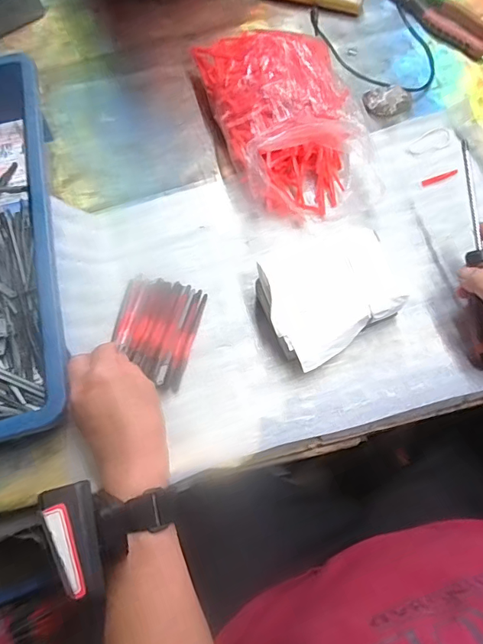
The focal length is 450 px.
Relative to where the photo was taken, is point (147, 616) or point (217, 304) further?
point (217, 304)

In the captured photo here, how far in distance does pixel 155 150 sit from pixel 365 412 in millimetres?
393

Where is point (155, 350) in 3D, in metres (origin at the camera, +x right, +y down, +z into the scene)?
(-0.081, 0.027, 0.427)

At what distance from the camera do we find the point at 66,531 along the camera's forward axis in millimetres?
279

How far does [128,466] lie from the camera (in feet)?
1.064

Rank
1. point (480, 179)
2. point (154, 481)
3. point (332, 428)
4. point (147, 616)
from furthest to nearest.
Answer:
1. point (480, 179)
2. point (332, 428)
3. point (154, 481)
4. point (147, 616)

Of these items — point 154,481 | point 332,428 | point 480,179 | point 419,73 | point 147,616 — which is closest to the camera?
point 147,616

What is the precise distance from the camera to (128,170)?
54.4cm

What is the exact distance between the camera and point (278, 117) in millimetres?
467

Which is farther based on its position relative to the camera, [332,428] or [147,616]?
[332,428]

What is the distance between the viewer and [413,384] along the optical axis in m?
0.413

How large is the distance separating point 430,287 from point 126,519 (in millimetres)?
357

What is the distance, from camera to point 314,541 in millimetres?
537

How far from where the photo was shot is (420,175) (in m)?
0.517

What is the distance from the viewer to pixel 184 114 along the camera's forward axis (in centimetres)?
57.0

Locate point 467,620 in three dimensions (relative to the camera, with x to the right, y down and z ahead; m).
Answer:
(0.109, 0.144, 0.218)

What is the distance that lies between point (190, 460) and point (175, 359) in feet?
0.309

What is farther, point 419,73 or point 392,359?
point 419,73

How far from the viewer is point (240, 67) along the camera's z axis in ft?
1.661

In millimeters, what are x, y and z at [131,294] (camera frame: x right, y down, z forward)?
(-113, -29, 465)

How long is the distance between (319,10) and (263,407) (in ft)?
1.868

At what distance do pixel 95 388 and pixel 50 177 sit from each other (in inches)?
12.60

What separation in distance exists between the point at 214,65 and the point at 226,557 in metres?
0.577
